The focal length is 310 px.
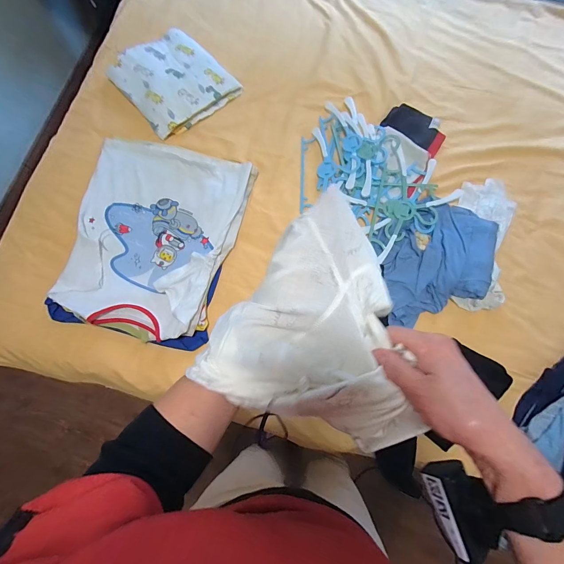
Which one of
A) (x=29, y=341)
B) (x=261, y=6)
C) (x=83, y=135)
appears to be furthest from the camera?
(x=261, y=6)

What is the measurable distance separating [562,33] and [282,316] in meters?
1.38

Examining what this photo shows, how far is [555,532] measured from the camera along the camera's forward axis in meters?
0.22

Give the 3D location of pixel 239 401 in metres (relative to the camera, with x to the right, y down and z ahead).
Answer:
(-0.041, 0.115, 0.302)

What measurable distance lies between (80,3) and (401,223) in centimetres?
150.8

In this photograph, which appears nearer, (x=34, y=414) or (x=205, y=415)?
(x=205, y=415)

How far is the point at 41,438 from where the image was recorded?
118.1 centimetres

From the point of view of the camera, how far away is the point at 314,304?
307mm

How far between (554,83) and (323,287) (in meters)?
1.21

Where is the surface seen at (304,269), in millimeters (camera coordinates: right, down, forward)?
(23, -12, 316)

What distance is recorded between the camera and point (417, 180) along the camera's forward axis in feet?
2.81

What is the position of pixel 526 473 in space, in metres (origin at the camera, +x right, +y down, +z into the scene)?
(0.172, 0.135, 0.220)

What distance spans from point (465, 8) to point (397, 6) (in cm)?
22.1

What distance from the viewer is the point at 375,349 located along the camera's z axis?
0.29 m

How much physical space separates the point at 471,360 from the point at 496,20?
111.1 centimetres

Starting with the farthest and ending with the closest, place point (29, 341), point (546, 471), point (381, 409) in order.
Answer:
point (29, 341), point (381, 409), point (546, 471)

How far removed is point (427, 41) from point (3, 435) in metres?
2.05

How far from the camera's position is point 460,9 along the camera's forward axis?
103.4cm

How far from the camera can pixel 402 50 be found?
100.2cm

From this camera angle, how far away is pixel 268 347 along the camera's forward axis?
0.30m

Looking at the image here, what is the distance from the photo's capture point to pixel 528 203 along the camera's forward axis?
84.2 cm

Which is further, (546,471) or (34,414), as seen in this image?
(34,414)
